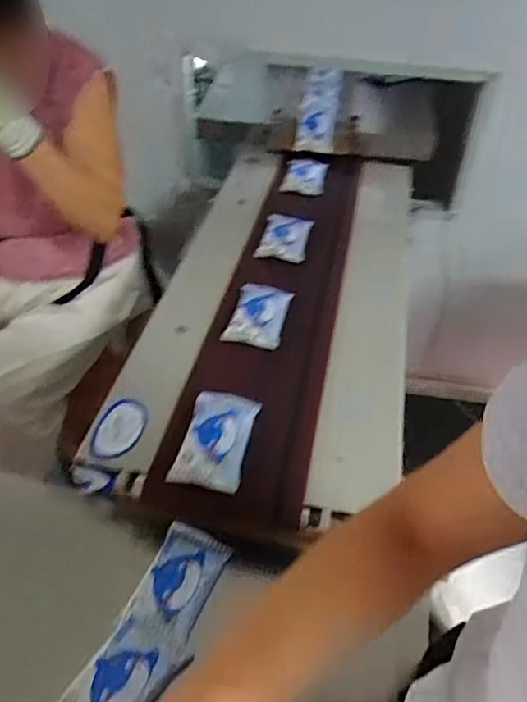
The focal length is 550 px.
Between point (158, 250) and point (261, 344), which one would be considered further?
point (158, 250)

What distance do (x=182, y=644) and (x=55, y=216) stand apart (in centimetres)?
75.8

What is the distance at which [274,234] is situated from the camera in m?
1.096

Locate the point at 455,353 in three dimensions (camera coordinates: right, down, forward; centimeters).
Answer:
(60.6, 0.9, 174.3)

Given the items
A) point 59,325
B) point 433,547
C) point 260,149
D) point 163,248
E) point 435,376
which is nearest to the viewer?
point 433,547

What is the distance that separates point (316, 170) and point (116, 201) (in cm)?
50.2

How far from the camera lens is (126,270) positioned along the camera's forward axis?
1184 millimetres

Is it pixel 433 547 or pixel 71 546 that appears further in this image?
pixel 71 546

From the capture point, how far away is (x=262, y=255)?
105.1cm

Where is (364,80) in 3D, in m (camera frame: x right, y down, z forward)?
(0.251, -0.675, 1.375)

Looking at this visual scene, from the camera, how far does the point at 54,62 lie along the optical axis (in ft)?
2.866

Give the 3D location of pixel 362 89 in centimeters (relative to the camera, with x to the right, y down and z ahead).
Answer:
(25.1, -66.2, 139.7)

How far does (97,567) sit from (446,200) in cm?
123.9

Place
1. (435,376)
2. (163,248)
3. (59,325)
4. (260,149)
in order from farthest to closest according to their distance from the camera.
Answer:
(435,376), (260,149), (163,248), (59,325)

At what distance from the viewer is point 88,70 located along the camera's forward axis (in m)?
0.880

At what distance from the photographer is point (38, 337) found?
1.107 metres

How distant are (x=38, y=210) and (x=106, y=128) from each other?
194mm

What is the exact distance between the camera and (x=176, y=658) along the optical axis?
61.0 centimetres

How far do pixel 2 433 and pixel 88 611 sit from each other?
352 mm

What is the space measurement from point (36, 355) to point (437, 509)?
0.893 m

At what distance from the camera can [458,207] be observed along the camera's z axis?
1498mm

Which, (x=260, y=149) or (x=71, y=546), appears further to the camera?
(x=260, y=149)

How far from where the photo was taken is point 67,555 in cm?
94.8
